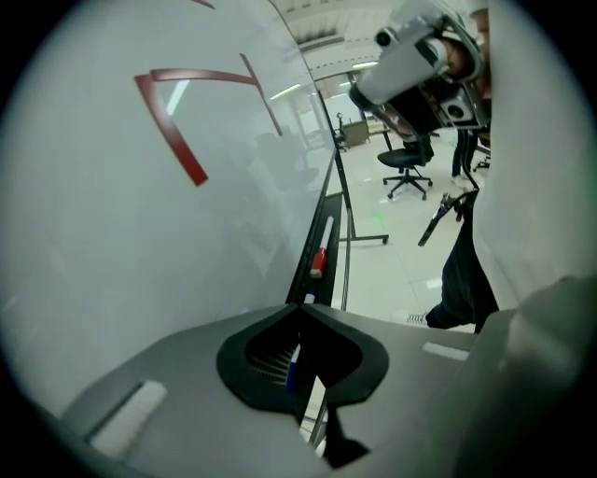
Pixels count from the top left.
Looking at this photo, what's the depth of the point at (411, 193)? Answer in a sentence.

It's 146.2cm away.

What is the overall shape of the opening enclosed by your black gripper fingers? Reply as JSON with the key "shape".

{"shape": "roughly heart-shaped"}

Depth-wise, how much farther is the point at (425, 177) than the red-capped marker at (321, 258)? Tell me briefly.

Around 126.2cm deeper.

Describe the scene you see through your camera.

I'm beside a large whiteboard with red marks on it, and markers are resting on the dark tray along its lower edge. My black gripper fingers are in the foreground, and beyond them is a bright room with a pale, shiny floor and a wheeled office chair. A person in dark trousers is partly visible on the right, and a gripper-like device with a camera is near the top right.

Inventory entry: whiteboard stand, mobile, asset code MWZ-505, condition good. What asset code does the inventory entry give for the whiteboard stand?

MWZ-505

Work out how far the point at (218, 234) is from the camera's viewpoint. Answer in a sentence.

The point at (218, 234) sits about 8.2cm away.

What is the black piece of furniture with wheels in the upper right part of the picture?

An office swivel chair

